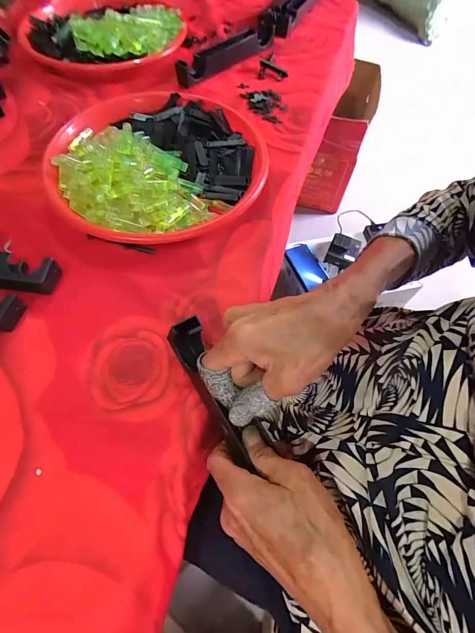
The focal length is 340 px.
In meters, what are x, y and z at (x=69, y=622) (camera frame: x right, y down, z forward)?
(-0.111, 0.201, 0.224)

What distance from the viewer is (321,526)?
0.206m

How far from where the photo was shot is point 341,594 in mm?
189

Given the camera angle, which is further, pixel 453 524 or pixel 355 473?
pixel 355 473

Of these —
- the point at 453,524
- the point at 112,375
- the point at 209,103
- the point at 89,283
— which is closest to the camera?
the point at 453,524

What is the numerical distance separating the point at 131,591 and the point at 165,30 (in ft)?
2.245

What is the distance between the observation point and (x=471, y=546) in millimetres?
185

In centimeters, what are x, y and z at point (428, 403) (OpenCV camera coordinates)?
(13.8, 6.2, 24.5)

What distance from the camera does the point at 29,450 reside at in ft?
0.894

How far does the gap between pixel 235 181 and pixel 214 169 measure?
3.2 cm

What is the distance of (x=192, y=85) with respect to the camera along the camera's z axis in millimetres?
501

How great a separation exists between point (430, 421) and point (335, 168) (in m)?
0.912

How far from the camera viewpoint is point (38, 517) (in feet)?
0.829

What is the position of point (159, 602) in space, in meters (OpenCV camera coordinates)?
(-0.059, 0.215, 0.256)

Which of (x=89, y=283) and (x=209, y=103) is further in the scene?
(x=209, y=103)

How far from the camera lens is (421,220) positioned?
0.308 metres

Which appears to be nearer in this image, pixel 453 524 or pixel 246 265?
pixel 453 524

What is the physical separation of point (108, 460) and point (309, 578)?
0.541ft

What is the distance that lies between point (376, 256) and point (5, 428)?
336 mm

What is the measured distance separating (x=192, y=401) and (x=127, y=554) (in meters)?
0.116

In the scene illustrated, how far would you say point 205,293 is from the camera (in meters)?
0.340

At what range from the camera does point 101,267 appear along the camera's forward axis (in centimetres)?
33.9

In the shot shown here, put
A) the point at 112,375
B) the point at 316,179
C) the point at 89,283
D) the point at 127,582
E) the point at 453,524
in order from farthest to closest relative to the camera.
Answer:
the point at 316,179 → the point at 89,283 → the point at 112,375 → the point at 127,582 → the point at 453,524
